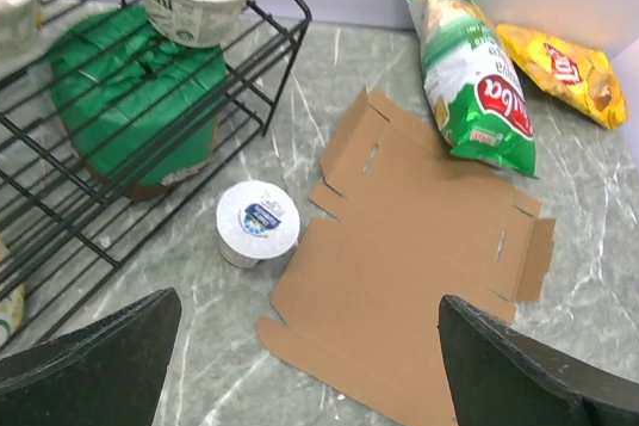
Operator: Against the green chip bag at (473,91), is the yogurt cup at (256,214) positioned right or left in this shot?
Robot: Left.
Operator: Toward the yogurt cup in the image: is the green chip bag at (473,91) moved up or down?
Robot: Down.
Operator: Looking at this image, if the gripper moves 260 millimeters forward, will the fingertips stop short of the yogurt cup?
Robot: No.
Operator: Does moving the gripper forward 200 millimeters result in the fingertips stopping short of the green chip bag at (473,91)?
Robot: Yes.
